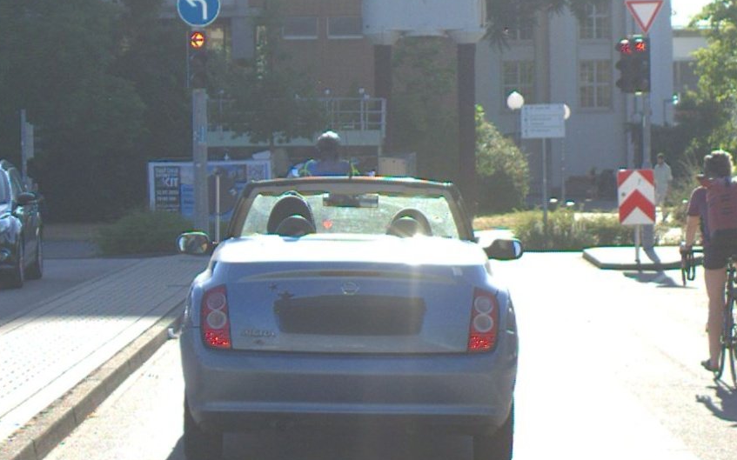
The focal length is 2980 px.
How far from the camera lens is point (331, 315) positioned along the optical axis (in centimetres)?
1399

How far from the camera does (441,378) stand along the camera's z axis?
13.9 meters

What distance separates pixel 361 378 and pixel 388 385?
0.43ft

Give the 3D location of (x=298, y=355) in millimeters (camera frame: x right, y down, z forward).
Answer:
(-331, 584, 13964)

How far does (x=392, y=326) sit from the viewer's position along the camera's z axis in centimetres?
1407

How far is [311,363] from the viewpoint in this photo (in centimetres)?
1387

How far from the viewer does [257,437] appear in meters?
14.1

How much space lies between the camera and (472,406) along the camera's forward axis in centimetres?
1390

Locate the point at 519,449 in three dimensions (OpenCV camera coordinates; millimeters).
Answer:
(717, 1038, 14294)

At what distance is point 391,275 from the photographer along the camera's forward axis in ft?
46.1

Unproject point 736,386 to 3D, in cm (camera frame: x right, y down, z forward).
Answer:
(247, 104, 2014)

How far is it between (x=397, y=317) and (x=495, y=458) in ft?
4.68

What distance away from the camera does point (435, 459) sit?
15.0 meters

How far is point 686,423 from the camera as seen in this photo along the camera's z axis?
17287 mm
